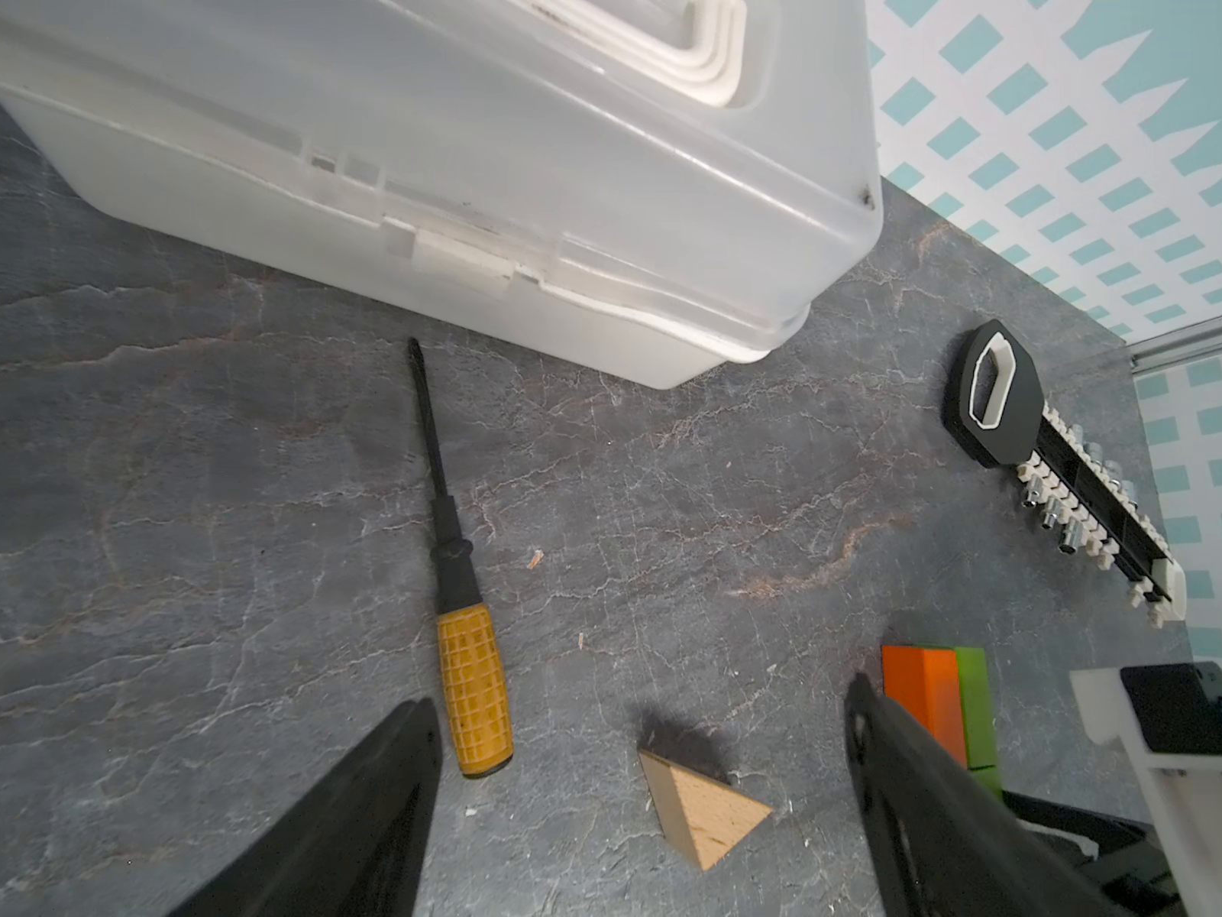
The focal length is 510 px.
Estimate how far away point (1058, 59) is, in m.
0.378
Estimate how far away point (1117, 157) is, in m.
0.444
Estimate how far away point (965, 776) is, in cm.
7.4
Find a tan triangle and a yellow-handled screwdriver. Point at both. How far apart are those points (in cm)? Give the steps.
Tan triangle: pixel (698, 811), depth ≈ 20.7 cm
Yellow-handled screwdriver: pixel (473, 690), depth ≈ 18.4 cm
Gap in the image plane ≈ 10.1 cm
Depth gap = 20.7 − 18.4 = 2.3 cm
Total distance = √(gap in the image plane² + depth gap²) = √(10.1² + 2.3²) = 10.4 cm
